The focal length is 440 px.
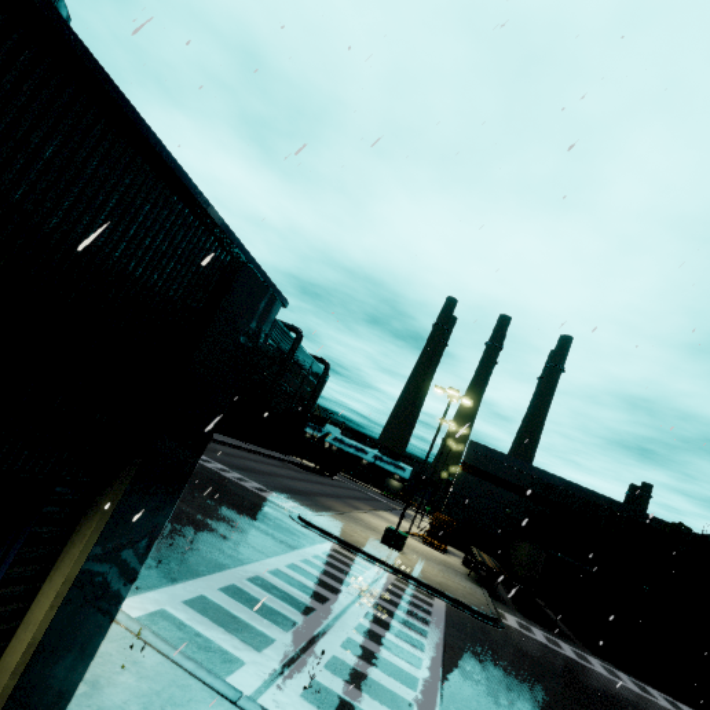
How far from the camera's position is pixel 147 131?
3.00 m

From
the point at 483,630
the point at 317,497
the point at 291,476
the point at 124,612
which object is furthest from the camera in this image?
the point at 291,476

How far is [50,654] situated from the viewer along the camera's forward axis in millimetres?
3908

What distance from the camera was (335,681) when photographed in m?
8.14

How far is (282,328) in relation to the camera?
2205 inches

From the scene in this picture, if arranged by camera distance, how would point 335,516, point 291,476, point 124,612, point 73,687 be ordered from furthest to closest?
1. point 291,476
2. point 335,516
3. point 124,612
4. point 73,687

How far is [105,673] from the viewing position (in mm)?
5404

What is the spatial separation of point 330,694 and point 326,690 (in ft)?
0.36

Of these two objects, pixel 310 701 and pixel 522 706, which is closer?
pixel 310 701

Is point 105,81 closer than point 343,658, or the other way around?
point 105,81

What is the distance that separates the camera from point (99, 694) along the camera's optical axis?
16.5 feet

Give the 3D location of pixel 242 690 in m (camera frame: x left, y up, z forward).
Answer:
(1.72, -5.21, 6.70)

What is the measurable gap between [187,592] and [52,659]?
568cm

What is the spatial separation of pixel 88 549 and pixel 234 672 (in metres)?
4.71

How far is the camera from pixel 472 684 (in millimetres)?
10986

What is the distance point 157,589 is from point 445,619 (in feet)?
38.2

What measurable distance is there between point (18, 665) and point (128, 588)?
1.03m

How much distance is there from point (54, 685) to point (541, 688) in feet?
47.4

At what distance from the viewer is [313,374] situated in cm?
6982

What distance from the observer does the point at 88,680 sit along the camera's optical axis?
5179 millimetres

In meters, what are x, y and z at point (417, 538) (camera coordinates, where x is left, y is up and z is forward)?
(-5.42, -15.90, 36.91)

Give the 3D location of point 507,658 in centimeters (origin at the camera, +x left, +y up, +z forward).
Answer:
(-528, -1058, 1468)

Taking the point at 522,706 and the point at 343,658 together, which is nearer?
the point at 343,658
